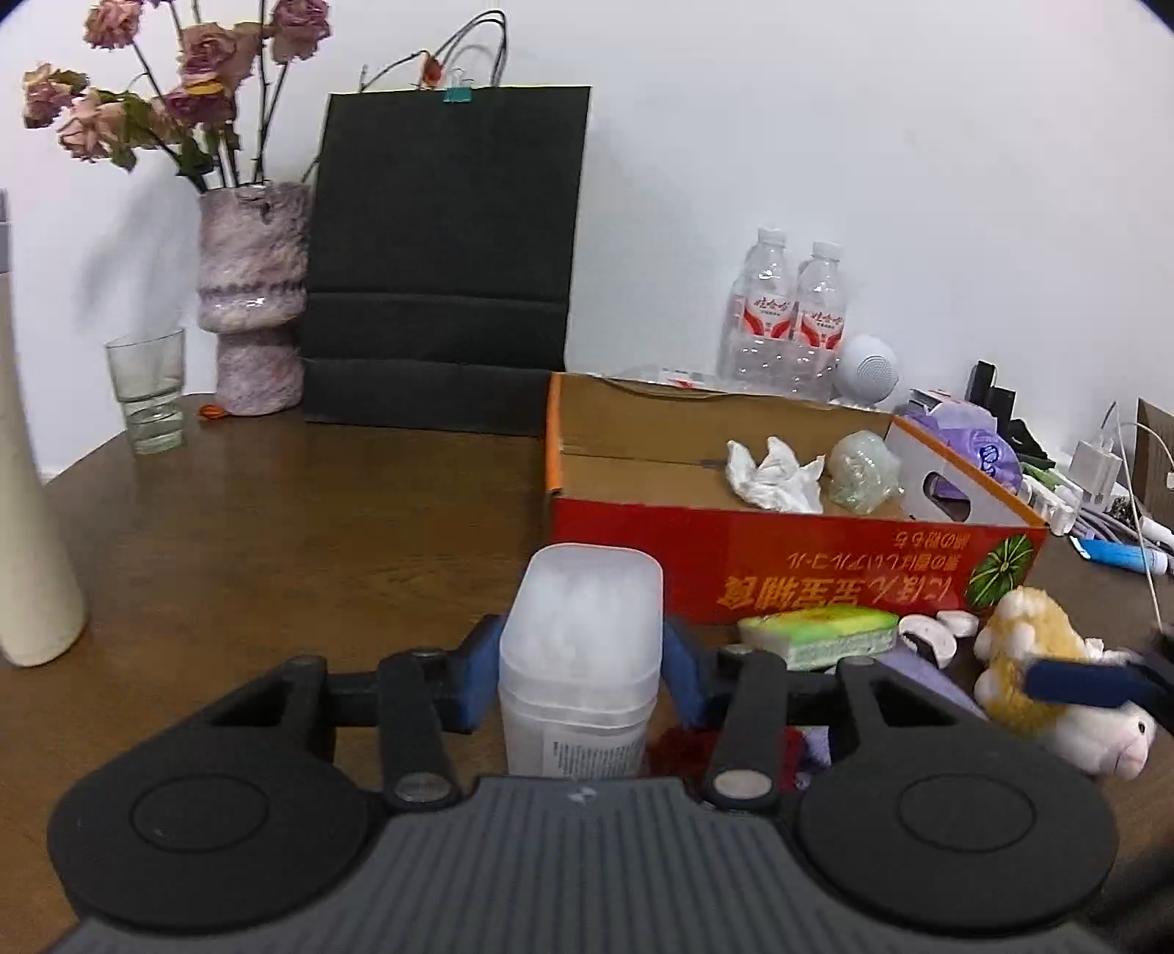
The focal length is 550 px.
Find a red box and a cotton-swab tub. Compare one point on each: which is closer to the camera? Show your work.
Red box: pixel (793, 566), depth ≈ 25.7 cm
Cotton-swab tub: pixel (580, 661), depth ≈ 11.5 cm
Compare the depths: 11.5 < 25.7
Closer to the camera: cotton-swab tub
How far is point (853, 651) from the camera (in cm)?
21.5
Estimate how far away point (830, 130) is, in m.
0.481
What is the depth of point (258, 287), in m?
0.429
